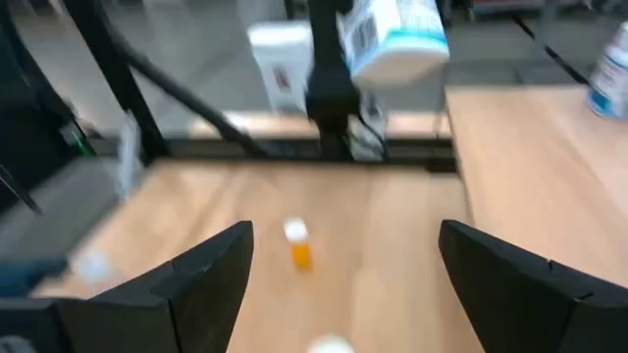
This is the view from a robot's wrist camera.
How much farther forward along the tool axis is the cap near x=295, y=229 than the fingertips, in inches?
The cap near x=295, y=229: 9.2 in.
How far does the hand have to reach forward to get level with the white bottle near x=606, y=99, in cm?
Approximately 23.6 cm.
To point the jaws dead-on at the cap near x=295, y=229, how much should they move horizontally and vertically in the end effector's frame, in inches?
It's 1.3 in left and 5.2 in down.
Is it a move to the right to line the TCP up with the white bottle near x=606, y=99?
Yes
